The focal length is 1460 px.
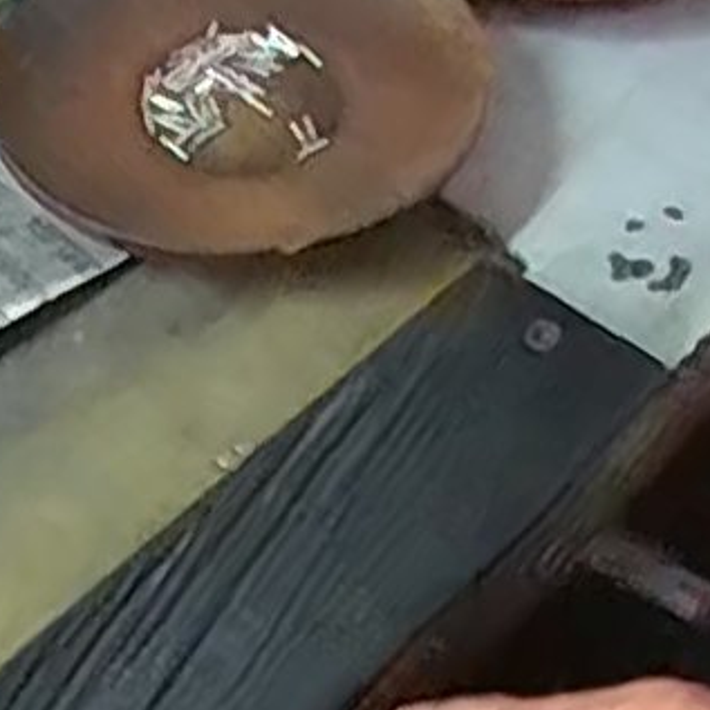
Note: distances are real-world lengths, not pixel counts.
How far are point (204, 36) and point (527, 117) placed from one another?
8.3cm

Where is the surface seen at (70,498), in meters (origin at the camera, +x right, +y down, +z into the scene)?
(-0.056, 0.028, 0.292)

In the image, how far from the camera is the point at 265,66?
14.16 inches

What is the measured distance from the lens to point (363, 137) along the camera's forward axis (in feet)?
1.124

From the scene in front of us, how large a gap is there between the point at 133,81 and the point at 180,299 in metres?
0.065

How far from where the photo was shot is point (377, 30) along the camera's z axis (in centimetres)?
35.8

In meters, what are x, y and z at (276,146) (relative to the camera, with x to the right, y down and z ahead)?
(-0.018, -0.049, 0.343)

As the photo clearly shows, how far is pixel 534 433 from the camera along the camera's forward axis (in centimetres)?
29.2

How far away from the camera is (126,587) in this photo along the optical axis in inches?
10.58

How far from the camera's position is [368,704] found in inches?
10.23

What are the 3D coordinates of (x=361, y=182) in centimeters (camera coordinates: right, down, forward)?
(0.2, -3.9, 33.4)

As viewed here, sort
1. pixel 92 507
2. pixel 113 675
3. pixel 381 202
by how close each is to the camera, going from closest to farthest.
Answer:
pixel 113 675 → pixel 92 507 → pixel 381 202

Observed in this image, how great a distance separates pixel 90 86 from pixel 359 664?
16.0 cm

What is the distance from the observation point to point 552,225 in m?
0.338

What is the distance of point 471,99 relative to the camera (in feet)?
1.123

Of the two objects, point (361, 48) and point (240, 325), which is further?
point (361, 48)

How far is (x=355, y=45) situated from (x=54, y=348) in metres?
0.108

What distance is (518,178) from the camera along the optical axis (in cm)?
33.9

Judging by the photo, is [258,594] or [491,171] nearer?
[258,594]

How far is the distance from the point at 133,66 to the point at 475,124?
0.085 m

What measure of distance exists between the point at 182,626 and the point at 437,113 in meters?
0.139

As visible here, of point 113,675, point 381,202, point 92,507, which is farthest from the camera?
point 381,202

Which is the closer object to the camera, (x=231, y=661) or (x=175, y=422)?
(x=231, y=661)
